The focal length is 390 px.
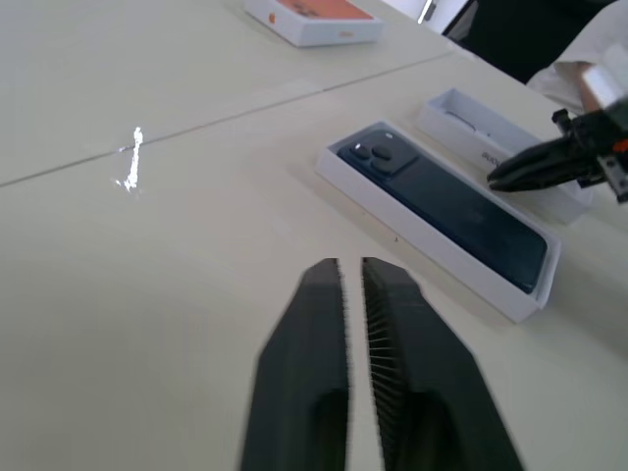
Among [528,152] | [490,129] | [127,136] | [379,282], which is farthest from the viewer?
[490,129]

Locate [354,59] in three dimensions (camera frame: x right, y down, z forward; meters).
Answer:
(0.050, -0.219, 0.470)

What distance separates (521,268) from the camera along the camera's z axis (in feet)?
0.83

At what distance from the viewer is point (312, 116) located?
34.2cm

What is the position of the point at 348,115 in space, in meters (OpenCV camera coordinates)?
(0.033, -0.116, 0.366)

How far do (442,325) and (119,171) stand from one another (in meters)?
0.21

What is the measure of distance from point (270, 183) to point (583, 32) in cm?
102.1

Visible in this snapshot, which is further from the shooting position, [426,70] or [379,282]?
[426,70]

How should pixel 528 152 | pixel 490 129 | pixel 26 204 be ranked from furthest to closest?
pixel 490 129
pixel 528 152
pixel 26 204

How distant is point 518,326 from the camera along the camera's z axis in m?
0.24

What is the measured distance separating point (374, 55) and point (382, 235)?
344mm

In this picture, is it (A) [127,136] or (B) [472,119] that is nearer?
(A) [127,136]

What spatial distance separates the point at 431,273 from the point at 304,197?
0.10m

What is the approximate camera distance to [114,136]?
244mm

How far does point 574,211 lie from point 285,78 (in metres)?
0.30

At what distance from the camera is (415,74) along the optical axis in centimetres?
50.8

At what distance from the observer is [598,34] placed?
0.87 m

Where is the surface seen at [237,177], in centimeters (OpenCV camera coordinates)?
(-5.0, -4.0, 25.4)

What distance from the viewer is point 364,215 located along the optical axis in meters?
0.27

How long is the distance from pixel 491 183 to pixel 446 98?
0.14 m

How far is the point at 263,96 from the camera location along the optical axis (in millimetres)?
338

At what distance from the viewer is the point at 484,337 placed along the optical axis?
8.99 inches
